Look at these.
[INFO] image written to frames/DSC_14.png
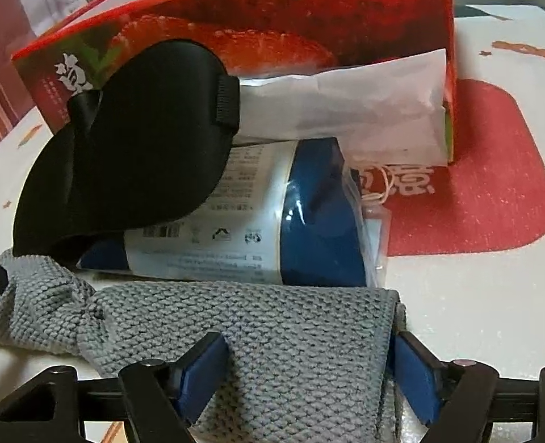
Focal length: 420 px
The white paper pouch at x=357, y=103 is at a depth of 19 centimeters.
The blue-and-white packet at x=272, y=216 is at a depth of 20 centimeters.
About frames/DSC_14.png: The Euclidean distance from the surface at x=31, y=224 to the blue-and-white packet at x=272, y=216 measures 18 centimeters.
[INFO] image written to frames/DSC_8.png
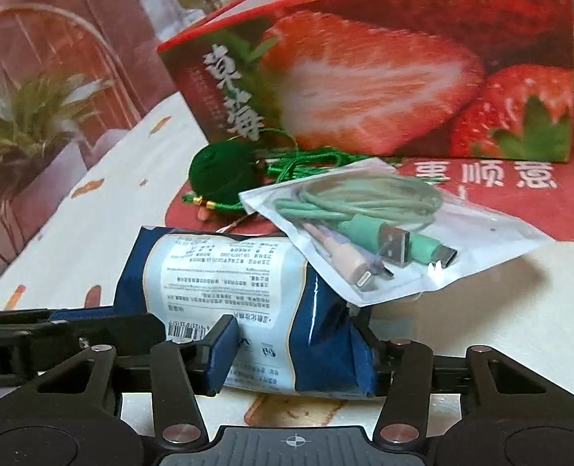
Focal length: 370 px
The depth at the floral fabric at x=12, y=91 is 38 centimeters.
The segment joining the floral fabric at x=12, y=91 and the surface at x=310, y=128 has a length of 42 centimeters.
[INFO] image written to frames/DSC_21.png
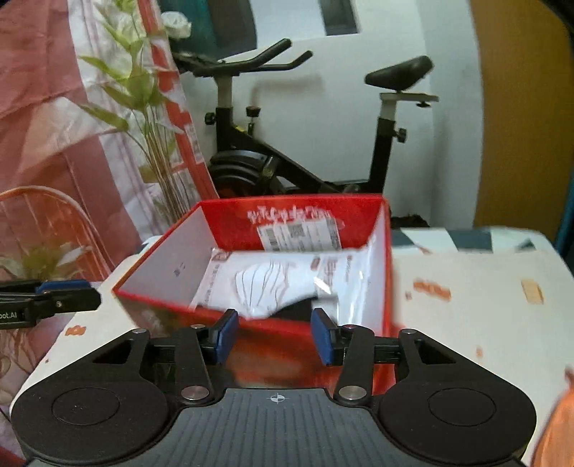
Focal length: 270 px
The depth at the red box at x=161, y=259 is 37 centimeters.
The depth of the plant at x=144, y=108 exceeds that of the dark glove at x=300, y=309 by 28 centimeters.
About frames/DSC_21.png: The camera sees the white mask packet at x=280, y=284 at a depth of 36 centimeters.
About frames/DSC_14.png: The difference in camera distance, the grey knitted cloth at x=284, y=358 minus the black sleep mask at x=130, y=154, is -6 centimeters.
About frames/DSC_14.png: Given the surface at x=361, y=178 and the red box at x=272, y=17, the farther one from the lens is the surface at x=361, y=178.
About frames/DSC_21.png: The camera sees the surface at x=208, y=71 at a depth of 65 centimeters.
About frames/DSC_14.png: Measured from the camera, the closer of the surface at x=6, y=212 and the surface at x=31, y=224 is the surface at x=31, y=224.
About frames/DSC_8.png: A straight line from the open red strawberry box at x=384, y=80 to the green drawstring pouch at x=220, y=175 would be 13 centimeters long.
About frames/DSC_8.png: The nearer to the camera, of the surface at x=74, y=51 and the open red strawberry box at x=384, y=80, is the open red strawberry box at x=384, y=80.
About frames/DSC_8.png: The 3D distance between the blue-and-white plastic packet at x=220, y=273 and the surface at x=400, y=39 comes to 17 centimeters.
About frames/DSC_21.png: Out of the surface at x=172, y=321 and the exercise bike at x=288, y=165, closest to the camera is the surface at x=172, y=321.
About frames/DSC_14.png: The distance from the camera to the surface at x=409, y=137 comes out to 22 centimeters.
